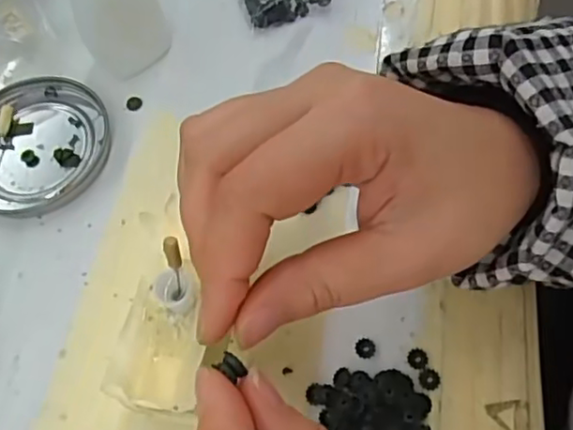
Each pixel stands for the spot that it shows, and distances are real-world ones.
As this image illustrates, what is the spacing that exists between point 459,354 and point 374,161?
125 mm

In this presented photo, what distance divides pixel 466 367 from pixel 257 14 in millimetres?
211

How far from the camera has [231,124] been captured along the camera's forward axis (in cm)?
18.8

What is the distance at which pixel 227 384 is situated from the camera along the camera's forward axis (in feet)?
0.551

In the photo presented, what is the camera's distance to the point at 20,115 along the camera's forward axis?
33.1 cm

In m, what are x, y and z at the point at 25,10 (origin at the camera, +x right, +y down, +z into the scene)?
(-0.152, -0.119, 0.352)

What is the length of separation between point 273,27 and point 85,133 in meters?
0.118

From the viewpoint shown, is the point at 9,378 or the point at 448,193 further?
the point at 9,378

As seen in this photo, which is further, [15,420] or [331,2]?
[331,2]

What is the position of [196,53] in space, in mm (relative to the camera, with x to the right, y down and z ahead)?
(-50, -90, 339)

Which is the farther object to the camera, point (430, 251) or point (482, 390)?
point (482, 390)

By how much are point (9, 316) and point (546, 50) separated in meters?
0.247

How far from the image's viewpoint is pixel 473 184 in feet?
0.607

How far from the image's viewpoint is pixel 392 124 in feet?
0.558

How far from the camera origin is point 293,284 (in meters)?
0.179

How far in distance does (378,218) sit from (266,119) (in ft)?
0.147

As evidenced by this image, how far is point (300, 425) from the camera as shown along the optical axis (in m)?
0.169

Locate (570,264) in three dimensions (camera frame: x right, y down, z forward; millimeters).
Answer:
(97, 16, 214)

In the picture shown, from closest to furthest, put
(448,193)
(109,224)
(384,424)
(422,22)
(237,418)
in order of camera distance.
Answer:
(237,418) → (448,193) → (384,424) → (109,224) → (422,22)

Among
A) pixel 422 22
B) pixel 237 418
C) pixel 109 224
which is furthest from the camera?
pixel 422 22

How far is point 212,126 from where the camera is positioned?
0.624ft

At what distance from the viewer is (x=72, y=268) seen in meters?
0.292

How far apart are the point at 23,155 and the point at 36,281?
0.070m
